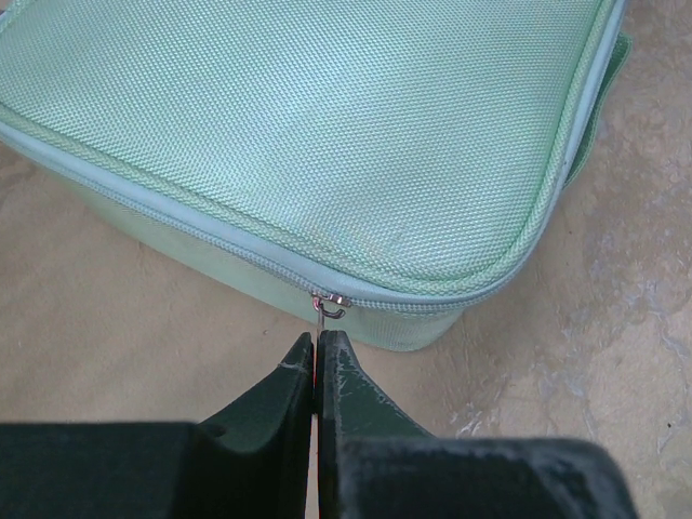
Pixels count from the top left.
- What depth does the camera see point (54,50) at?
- 17.0 centimetres
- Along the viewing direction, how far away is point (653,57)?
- 28.2 centimetres
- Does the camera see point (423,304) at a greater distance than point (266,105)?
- No
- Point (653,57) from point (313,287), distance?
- 27.5 centimetres
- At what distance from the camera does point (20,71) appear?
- 16.7 centimetres
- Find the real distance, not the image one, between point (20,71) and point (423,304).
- 16.4 centimetres
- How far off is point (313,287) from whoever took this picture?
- 14.8 centimetres
